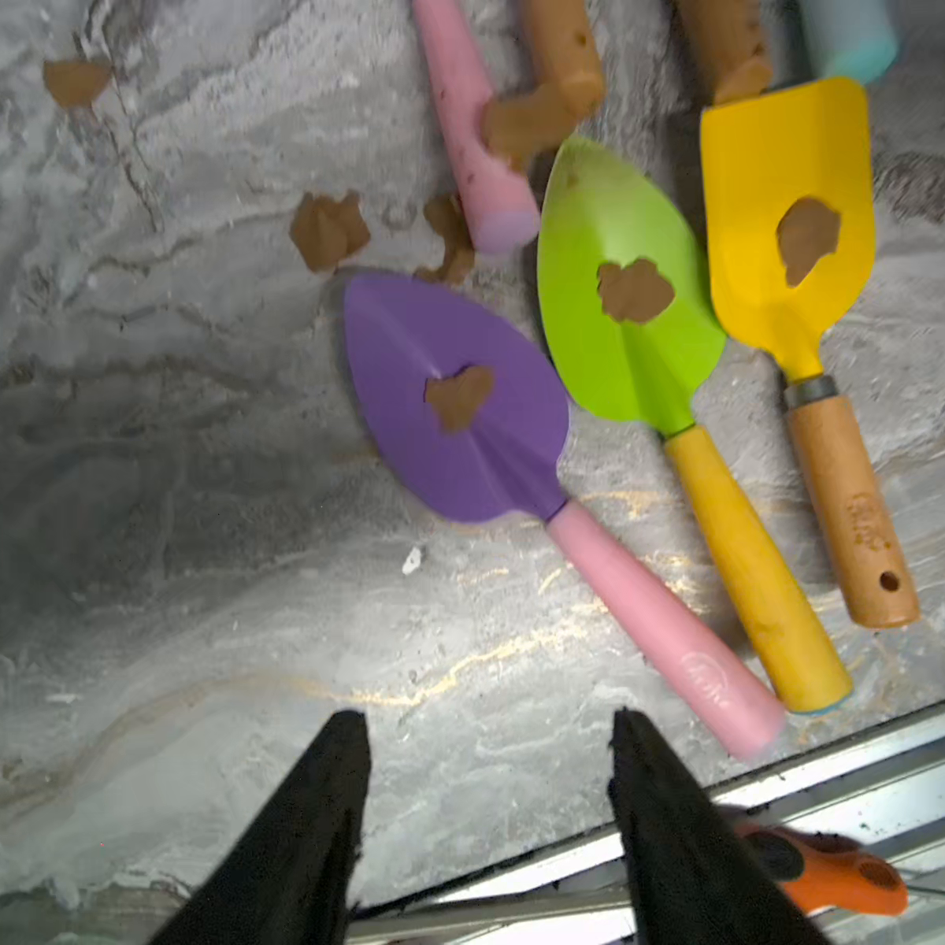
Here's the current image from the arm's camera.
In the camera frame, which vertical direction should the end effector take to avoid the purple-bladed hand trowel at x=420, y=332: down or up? down
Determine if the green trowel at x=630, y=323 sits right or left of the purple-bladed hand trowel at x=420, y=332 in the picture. right
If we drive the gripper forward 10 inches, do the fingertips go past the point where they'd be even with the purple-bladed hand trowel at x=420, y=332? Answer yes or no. yes
